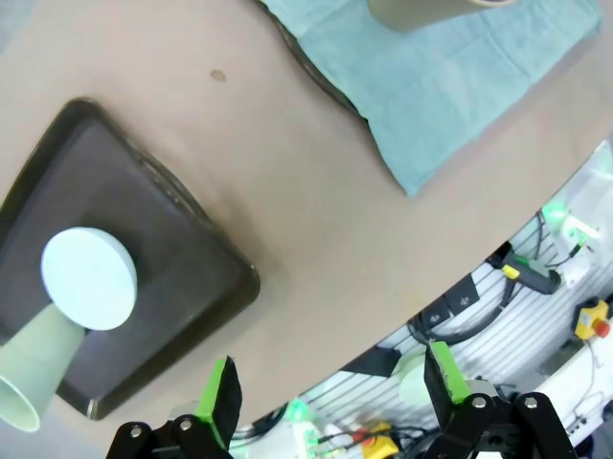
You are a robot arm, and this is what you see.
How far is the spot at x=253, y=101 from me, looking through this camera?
317 millimetres
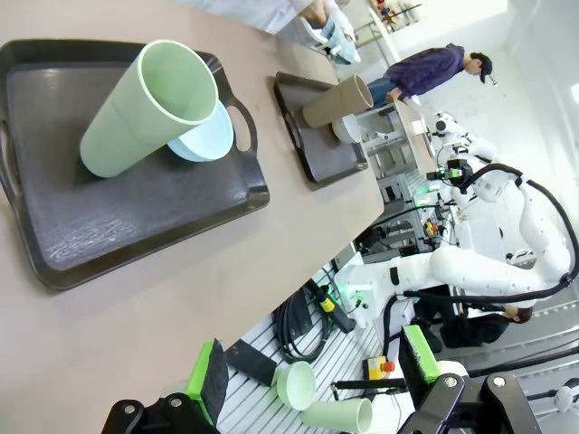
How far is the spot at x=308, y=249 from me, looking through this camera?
653 millimetres
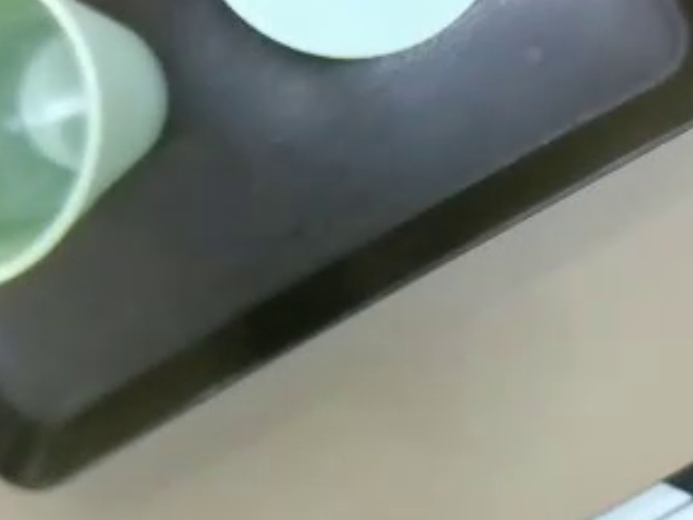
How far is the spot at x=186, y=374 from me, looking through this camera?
384 millimetres
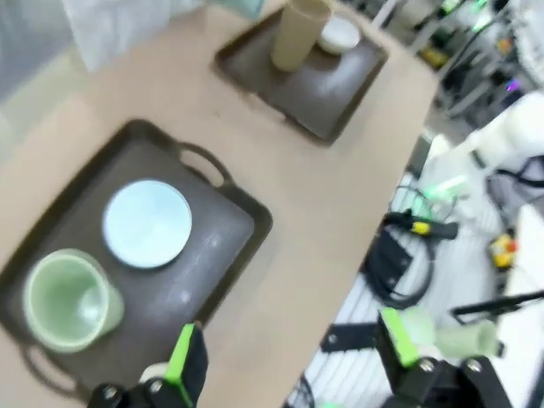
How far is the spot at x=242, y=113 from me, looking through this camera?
557 millimetres
